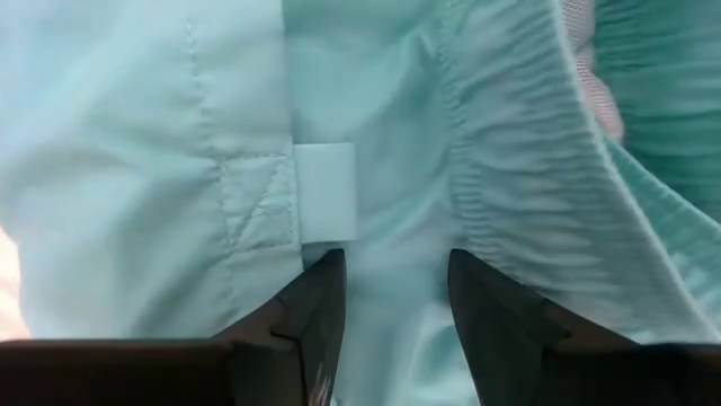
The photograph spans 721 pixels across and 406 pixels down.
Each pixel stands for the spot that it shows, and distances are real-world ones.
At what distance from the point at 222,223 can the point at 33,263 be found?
5.1cm

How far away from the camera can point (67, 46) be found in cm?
9.7

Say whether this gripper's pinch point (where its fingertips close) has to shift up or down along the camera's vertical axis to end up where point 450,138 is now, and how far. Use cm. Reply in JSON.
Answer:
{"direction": "up", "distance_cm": 3.9}

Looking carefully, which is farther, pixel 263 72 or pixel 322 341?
pixel 263 72

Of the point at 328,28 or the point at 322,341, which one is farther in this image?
the point at 328,28

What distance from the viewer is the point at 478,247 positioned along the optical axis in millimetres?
113

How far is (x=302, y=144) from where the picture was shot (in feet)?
0.351

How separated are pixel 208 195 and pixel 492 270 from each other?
78 millimetres

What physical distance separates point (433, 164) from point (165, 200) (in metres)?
0.079

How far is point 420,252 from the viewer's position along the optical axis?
11.4 centimetres

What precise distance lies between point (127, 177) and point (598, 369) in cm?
11.2

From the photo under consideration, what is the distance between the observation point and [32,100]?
0.312ft

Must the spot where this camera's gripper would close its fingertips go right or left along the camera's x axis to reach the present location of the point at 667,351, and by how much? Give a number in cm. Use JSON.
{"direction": "right", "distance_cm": 2.2}

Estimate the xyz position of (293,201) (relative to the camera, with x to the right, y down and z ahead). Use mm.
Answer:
(-19, -1, 105)

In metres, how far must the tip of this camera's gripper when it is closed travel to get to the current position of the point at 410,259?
0.007

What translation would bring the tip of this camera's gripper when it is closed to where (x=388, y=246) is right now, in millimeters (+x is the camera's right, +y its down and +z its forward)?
(-2, -6, 4)

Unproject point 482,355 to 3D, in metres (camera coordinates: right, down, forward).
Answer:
(0.027, 0.034, 0.081)

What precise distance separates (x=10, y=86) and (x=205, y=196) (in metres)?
0.056

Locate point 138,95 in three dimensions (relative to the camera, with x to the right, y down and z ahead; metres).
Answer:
(-0.060, -0.029, 0.097)

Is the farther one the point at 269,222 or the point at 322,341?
the point at 269,222

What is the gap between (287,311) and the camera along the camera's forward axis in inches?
2.61

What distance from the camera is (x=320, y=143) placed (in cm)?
10.6

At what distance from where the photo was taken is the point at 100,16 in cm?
9.7

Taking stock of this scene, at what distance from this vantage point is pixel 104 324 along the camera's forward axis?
0.098 metres

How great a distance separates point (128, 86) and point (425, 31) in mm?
84
